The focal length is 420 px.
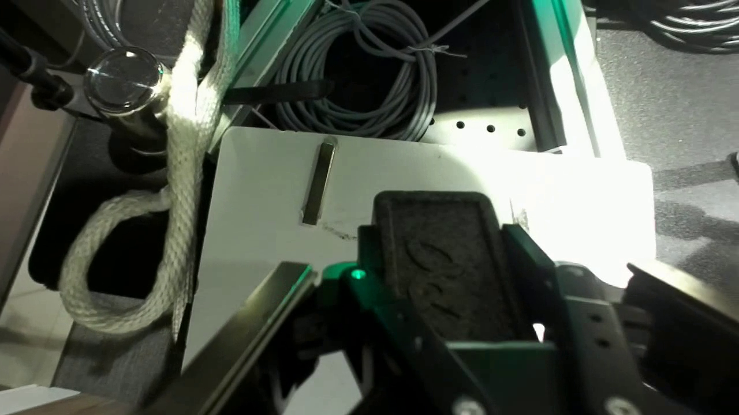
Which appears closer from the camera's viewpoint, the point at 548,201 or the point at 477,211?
the point at 477,211

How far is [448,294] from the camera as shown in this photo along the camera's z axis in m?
0.14

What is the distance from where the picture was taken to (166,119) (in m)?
0.29

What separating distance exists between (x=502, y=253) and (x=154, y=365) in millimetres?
1252

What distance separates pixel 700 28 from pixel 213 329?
469 mm

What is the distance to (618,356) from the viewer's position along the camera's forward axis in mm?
85

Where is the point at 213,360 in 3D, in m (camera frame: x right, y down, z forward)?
(-0.032, 0.032, 0.088)

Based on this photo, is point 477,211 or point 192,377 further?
point 477,211

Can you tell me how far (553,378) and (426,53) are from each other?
1.013ft

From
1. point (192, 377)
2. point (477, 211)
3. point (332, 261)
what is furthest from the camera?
point (332, 261)

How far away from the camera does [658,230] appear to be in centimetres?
35.1

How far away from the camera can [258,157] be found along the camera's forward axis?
0.980 ft

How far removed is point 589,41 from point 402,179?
186 millimetres

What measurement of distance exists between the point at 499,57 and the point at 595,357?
33.2 cm

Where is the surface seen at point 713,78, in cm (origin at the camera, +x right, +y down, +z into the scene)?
(30.4, -11.4, 37.5)

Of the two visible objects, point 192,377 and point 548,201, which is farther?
point 548,201

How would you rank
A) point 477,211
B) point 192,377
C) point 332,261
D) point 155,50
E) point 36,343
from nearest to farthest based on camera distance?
point 192,377 → point 477,211 → point 332,261 → point 155,50 → point 36,343

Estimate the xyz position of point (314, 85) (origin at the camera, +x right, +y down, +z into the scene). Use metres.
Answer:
(-0.040, -0.089, 0.310)

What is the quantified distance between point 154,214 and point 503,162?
27.4cm

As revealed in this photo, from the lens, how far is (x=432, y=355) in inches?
3.31

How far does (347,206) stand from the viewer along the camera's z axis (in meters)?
0.29

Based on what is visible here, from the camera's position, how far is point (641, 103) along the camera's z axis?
37.0cm

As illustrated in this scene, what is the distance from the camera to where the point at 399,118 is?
0.35 meters
